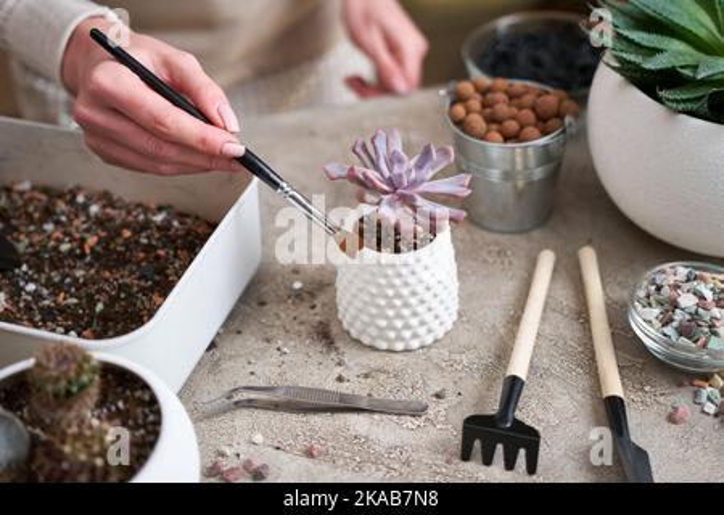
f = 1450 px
1. How far away does the mini garden trowel at 610,374 sit from the point where this was shot, in mm? Roughly is fine.
Measured from the camera, the mini garden trowel at 610,374 is 904 millimetres away.
2. Depth estimate for the metal tweezers at 314,401, please. Give it in mm. Roughly is fine.
Relative to the camera, the metal tweezers at 314,401 sit at a depth of 893 millimetres.
3. Distance of the metal bucket at 510,179 from the lens, in mm? Roughly is fine.
From the look of it, the metal bucket at 510,179 is 1011 millimetres from the camera.
